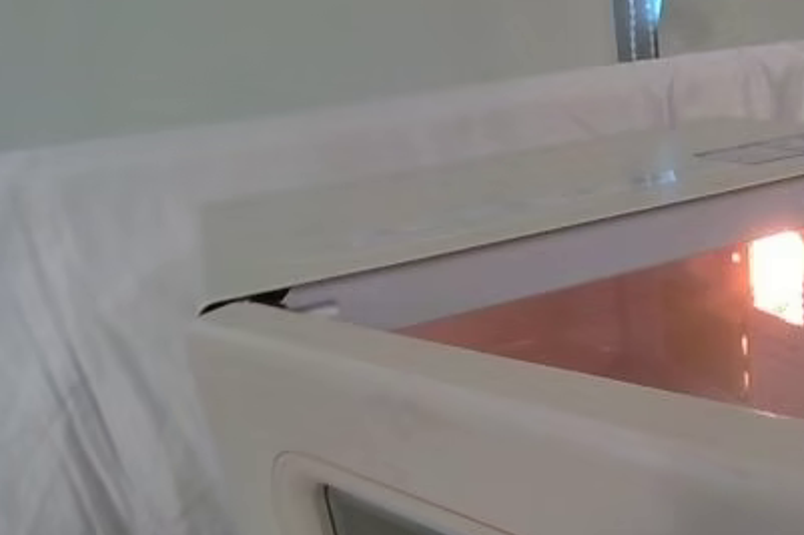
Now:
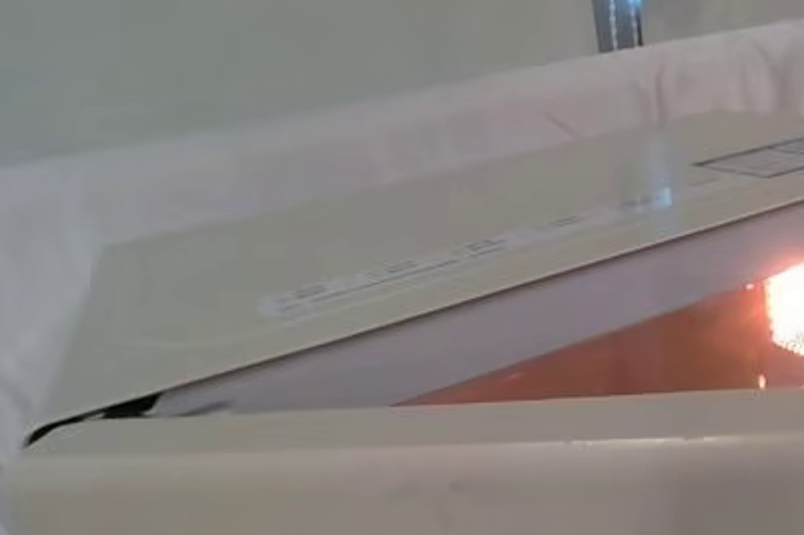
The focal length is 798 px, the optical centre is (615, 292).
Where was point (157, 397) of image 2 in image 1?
[287, 291]
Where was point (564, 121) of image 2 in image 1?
[585, 120]
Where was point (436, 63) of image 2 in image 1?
[471, 66]
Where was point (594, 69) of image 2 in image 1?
[611, 76]
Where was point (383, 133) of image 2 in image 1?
[429, 123]
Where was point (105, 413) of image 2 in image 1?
[252, 299]
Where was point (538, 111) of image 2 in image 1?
[563, 110]
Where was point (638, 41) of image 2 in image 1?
[655, 54]
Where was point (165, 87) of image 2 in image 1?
[232, 77]
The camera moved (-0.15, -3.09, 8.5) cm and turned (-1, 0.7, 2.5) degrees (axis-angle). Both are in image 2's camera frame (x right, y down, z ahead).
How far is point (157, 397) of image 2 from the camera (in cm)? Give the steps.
Match in image 1: (287, 291)
Lens distortion: small
Without the rotation = (287, 291) rotated by (1, -0.7, -2.5) degrees = (276, 292)
Disparity in x = 276 - 157 = 119 px
Pixels from centre = 276 - 615 = -339 px
Depth = (focal length * move right - pixels from centre * move ahead) / disparity = (798 * (-0.15) - (-339) * 8.5) / 119 = (-119.7 - (-2881.5)) / 119 = 2761.8 / 119 = 23.2 cm
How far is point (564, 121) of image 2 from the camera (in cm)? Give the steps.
Match in image 1: (585, 120)
Lens distortion: small
Without the rotation = (585, 120) rotated by (1, -0.7, -2.5) degrees = (567, 107)
Disparity in y = 107 - 121 = -14 px
Pixels from centre = 107 - 292 = -185 px
Depth = (focal length * move down - pixels from centre * move ahead) / disparity = (798 * (-3.09) - (-185) * 8.5) / (-14) = (-2465.82 - (-1572.5)) / (-14) = -893.32 / (-14) = 63.8 cm
